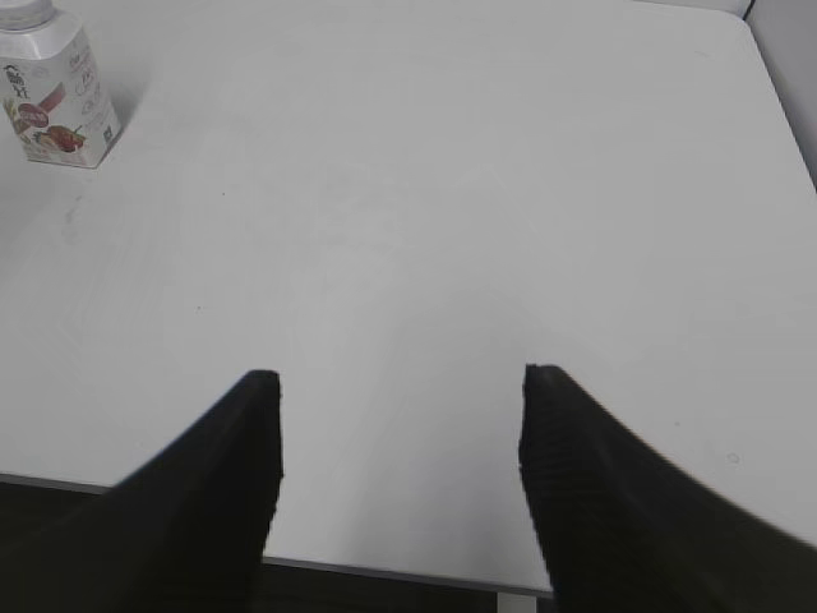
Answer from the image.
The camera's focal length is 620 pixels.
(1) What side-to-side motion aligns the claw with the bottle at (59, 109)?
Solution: Left: 0.207 m.
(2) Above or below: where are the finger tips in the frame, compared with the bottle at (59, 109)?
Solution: Below.
